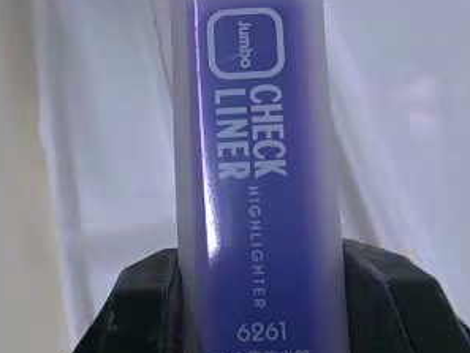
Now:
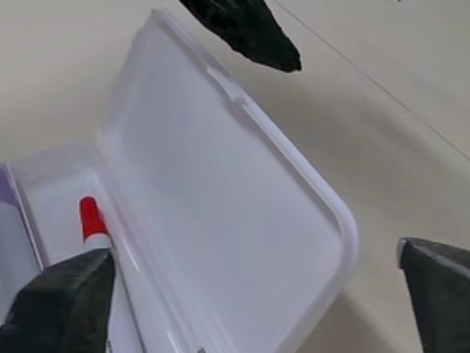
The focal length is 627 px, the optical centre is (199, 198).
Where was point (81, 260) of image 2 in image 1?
on the gripper
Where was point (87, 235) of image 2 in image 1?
hidden
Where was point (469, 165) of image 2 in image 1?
out of view
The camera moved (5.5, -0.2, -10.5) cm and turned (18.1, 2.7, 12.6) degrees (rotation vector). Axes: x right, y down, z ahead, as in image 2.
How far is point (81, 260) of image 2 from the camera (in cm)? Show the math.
In image 1: it moves with the camera, so can't triangulate
Depth by eye ~ 9.7 cm
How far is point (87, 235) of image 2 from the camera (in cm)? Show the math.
In image 1: hidden, so can't triangulate
Depth by eye ~ 31.9 cm
